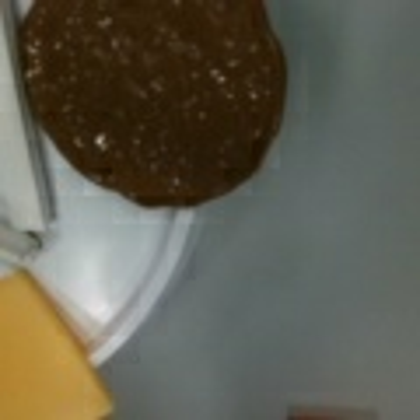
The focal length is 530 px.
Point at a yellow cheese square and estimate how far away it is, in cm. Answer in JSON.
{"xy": [47, 372], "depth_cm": 19.4}
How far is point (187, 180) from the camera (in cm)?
15.2
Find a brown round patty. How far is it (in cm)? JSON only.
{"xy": [155, 103], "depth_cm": 14.3}
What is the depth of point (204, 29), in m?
0.131
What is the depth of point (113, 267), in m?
0.184
